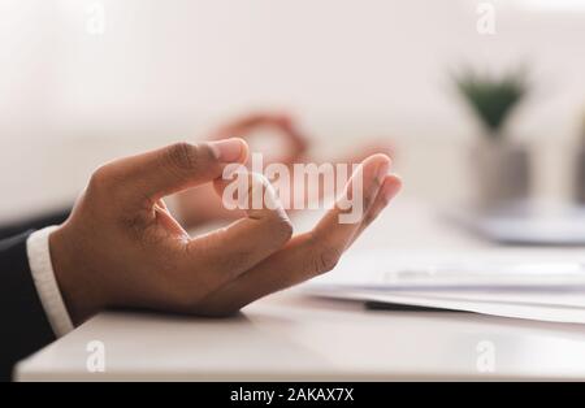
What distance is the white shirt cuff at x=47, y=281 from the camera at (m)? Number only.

0.65

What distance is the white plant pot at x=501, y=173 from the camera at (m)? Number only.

1.23

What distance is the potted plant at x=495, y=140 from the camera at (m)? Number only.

1.25

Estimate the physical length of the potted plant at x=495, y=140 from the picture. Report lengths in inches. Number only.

6

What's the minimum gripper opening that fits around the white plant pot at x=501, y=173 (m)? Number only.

0.07

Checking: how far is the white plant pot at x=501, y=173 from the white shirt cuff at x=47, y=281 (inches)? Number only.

27

